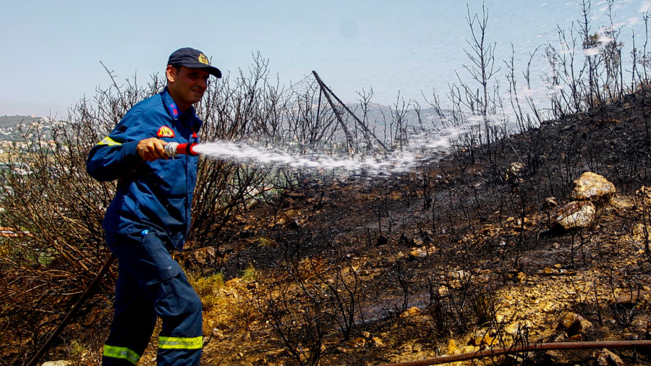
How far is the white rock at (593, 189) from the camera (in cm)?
460.2
